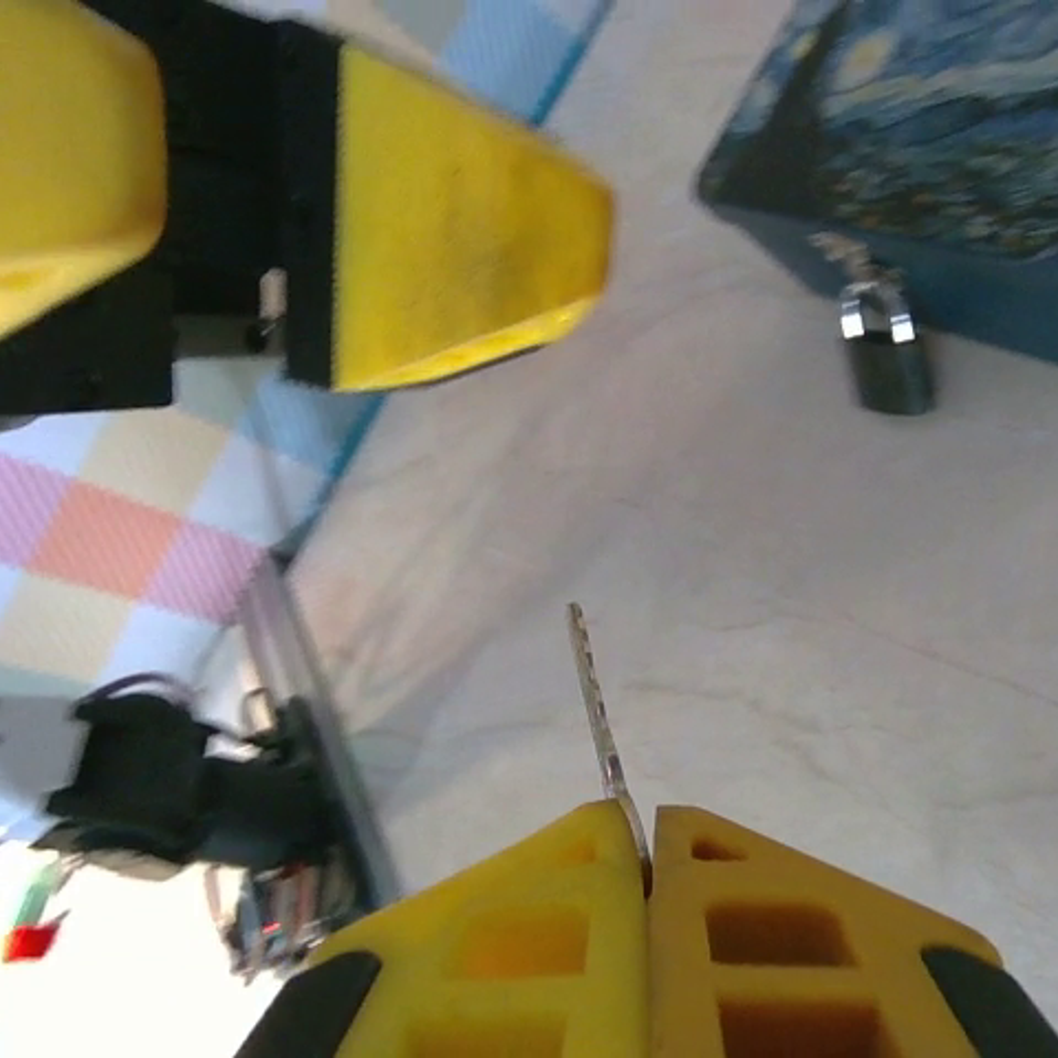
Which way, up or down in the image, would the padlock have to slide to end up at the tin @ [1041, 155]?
Up
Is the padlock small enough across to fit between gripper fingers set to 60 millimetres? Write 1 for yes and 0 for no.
1
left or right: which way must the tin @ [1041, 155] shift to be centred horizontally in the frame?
Left
